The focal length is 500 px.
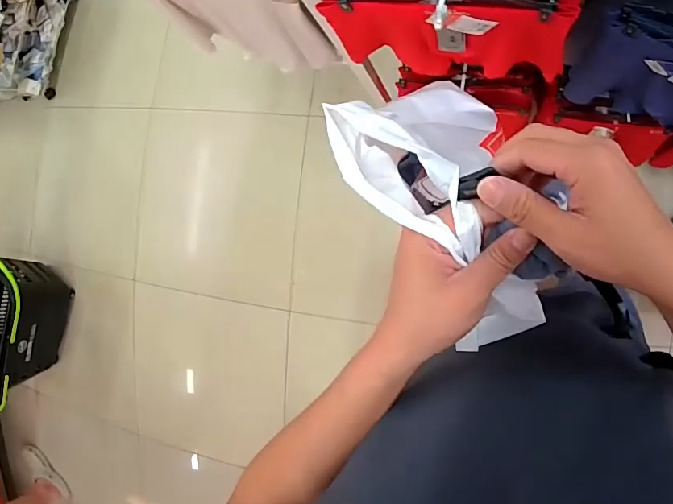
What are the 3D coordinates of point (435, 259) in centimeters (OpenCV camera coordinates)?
(6.2, 0.5, 31.0)

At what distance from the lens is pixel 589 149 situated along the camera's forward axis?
9.68 inches

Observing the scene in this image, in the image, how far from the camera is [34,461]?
1.753m

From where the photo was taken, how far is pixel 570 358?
33.3 centimetres

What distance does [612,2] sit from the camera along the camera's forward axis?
1.709ft

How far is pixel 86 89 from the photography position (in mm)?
1679

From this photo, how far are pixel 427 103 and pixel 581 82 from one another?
47.2 centimetres

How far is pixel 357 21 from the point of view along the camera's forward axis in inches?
24.99

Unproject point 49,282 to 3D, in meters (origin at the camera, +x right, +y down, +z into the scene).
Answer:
(-1.011, 0.125, 1.526)

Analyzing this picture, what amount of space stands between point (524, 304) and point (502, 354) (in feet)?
0.141

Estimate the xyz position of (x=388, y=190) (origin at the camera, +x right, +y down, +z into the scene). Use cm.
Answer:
(3.5, -4.1, 33.1)

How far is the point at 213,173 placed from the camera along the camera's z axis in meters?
1.534

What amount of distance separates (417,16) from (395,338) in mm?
467

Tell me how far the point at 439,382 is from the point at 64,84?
1.929m

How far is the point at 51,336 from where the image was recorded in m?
1.653

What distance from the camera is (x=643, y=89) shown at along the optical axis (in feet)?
2.145
